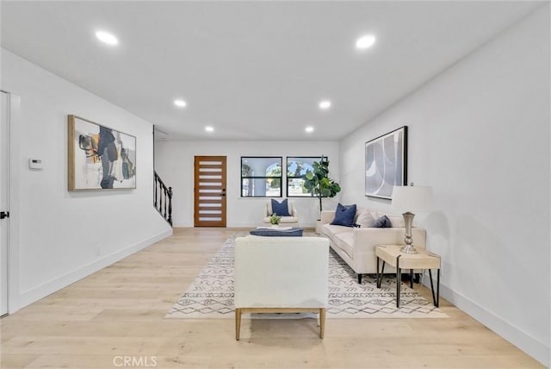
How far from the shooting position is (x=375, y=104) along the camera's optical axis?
4000mm

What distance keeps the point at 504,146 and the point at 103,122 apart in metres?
4.88

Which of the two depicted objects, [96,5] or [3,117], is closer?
[96,5]

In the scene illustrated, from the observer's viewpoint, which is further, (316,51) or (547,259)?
(316,51)

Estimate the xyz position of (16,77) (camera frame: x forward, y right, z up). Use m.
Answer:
(2.54, -2.62, 1.08)

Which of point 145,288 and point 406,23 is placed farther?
point 145,288

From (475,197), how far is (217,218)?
6.22 metres

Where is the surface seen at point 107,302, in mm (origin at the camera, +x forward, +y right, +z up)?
(2680, -1799, -1256)

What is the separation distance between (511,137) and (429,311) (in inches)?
68.8

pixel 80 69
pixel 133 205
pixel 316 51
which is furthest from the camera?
pixel 133 205

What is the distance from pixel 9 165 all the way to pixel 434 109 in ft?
15.0

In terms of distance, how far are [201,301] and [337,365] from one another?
1552 mm

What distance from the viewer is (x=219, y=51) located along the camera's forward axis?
2.38 meters

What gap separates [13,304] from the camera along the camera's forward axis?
8.04 feet

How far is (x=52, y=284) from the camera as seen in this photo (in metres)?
2.87

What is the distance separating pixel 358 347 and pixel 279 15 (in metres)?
2.61

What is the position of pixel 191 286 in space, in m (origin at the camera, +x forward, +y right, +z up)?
(3.09, -1.04, -1.26)

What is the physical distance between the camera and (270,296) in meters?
2.06

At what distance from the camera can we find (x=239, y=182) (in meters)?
7.33

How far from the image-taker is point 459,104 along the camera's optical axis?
2574 mm

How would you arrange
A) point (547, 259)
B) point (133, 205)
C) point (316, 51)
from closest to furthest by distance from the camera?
point (547, 259), point (316, 51), point (133, 205)

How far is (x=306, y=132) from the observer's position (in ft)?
20.0

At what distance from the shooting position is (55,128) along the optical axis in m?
2.97
